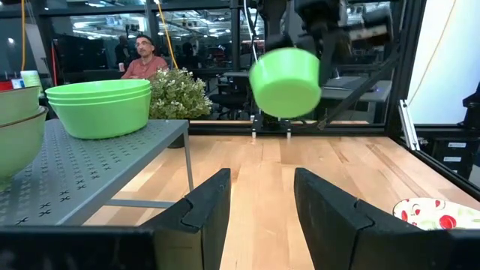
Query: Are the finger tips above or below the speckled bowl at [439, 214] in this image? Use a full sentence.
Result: The finger tips appear above the speckled bowl at [439, 214] in the image.
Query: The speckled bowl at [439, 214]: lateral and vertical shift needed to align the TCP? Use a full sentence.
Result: The sideways and vertical offset from the gripper's axis to the speckled bowl at [439, 214] is 24.4 cm right and 14.3 cm down.
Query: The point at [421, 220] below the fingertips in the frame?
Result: Yes.
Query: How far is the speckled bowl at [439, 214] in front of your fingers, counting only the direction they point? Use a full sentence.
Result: Along where the gripper points, the separation between its tips and the speckled bowl at [439, 214] is 16.3 cm.
